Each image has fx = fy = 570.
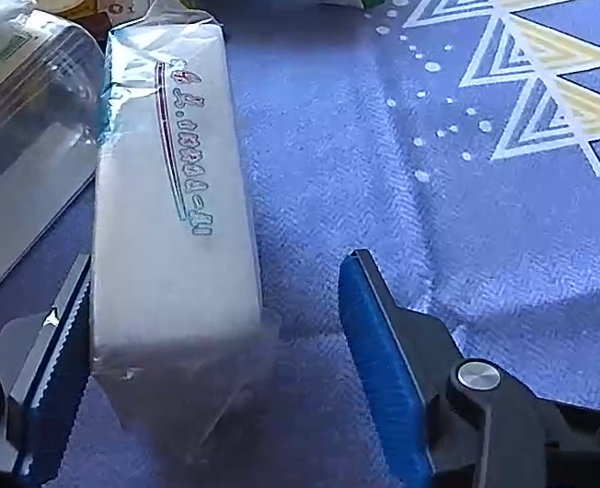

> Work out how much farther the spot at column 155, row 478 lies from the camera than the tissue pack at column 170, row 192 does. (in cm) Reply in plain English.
About 3.0cm.
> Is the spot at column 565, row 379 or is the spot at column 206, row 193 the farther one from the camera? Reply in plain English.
I'd go with the spot at column 565, row 379.
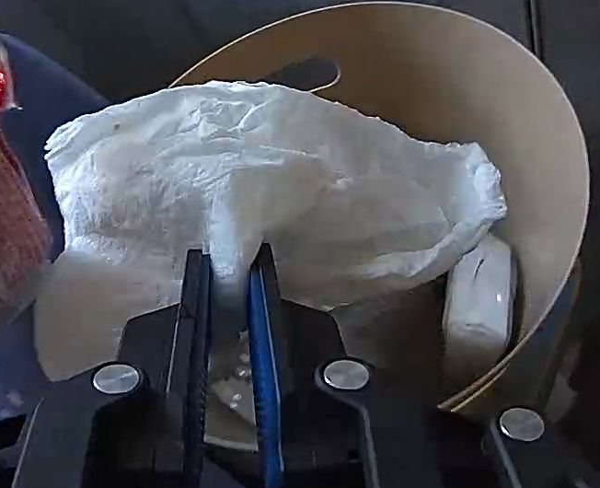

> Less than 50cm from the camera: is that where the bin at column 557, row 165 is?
Yes
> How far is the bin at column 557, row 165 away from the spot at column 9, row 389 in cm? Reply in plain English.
~21.1cm
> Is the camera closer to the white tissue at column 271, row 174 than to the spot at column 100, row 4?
Yes
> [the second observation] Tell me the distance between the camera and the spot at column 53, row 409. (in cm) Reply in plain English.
Depth: 7.1cm.
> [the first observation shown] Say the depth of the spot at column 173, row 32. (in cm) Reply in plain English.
Approximately 13.5cm.
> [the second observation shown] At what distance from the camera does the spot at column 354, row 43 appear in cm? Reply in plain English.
27.5cm, roughly.
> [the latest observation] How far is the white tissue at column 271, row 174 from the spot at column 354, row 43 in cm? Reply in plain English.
The distance is about 18.5cm.
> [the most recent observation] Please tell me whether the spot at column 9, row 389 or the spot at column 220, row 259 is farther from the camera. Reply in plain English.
The spot at column 9, row 389 is further.
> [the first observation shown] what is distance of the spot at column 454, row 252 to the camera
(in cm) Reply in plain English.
16.7cm, roughly.
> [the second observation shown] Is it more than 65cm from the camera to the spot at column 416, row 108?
No
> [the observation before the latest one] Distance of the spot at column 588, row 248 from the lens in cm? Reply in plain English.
Looks like 15.9cm.
